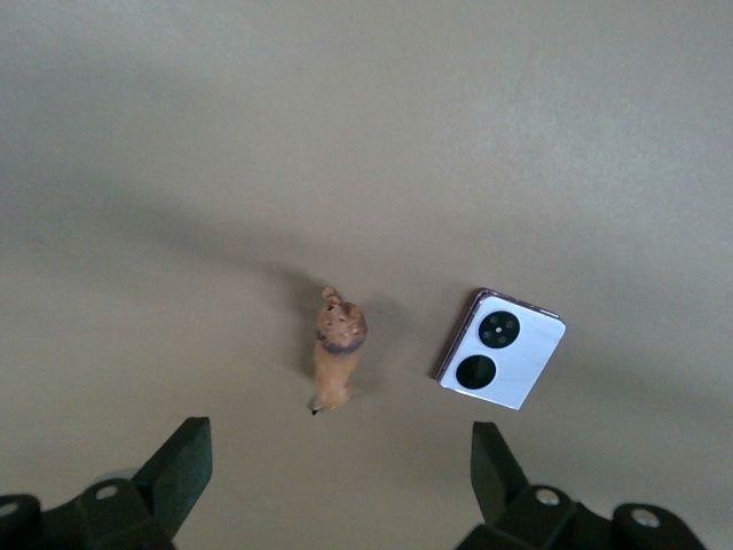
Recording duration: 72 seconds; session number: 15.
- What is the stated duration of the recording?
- The stated duration of the recording is 72 seconds.
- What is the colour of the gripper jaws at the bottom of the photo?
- The gripper jaws are black.
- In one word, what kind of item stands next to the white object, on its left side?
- Figurine
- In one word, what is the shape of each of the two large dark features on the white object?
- Circular
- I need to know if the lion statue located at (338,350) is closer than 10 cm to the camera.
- No
